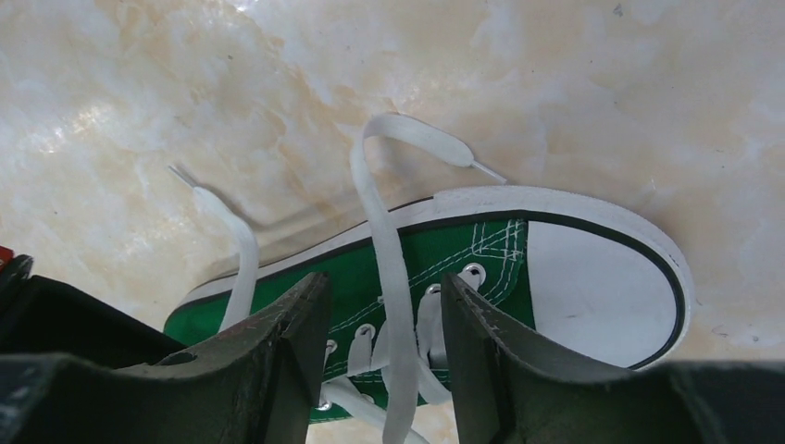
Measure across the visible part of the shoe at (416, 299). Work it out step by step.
Actual size ≈ 12.0 cm
Opposite edges: (365, 419), (475, 162)
Apparent size = sqrt((475 - 365)^2 + (419 - 162)^2) = 280 px
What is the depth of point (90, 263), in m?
0.26
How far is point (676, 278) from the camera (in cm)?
13.9
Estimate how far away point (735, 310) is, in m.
0.17
